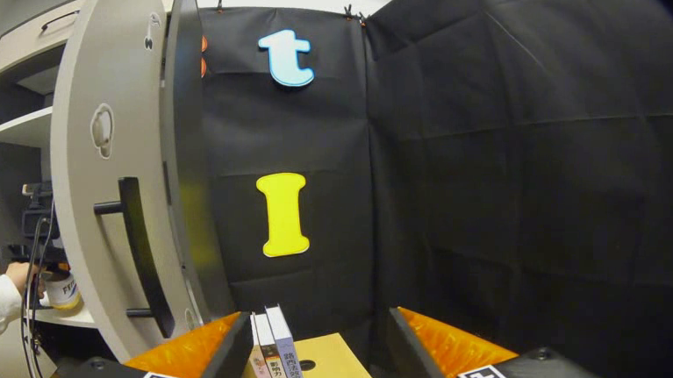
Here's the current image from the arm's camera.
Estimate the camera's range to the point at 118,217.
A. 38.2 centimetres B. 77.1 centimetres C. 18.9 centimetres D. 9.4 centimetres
C.
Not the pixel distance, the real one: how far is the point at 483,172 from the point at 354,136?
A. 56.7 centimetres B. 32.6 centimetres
A.
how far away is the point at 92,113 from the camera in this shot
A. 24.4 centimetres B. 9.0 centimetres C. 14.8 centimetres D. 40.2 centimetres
C.
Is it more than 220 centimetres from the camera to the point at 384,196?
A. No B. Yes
A.
